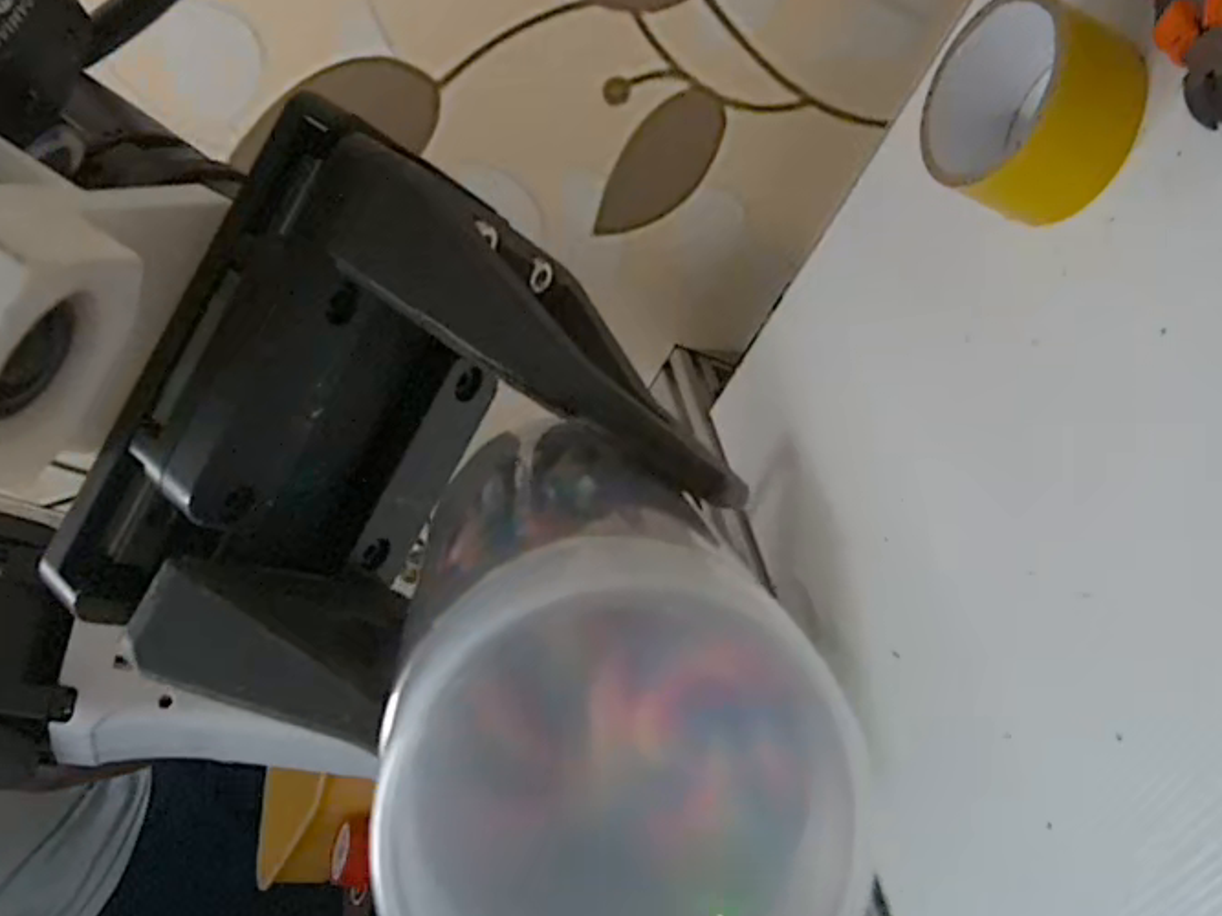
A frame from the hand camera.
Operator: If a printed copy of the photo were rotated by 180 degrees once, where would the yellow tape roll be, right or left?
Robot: left
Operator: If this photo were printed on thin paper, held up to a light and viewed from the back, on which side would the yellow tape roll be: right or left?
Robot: left
